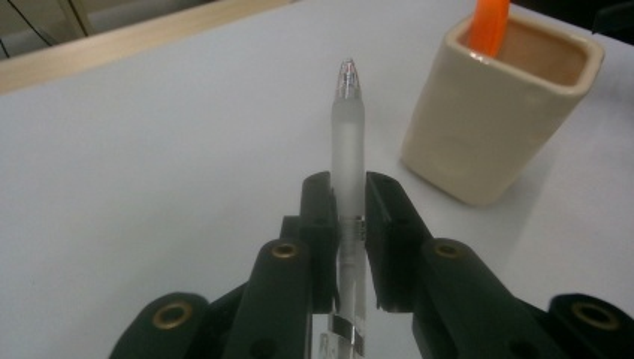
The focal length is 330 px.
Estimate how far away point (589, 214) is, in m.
0.255
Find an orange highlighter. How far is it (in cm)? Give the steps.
Location: (488, 24)
Edge pixels: (471, 22), (504, 29)
Size in pixels = √((504 − 471)² + (29 − 22)²) = 34 px
Physical size ≈ 2.1 cm
Distance from the camera = focal length × physical size / size in pixels = 330 × 2.1 / 34 = 20.4 cm
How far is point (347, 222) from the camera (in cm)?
9.5
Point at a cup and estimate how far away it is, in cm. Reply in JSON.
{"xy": [495, 103], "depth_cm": 18.4}
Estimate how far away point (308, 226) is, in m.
0.078
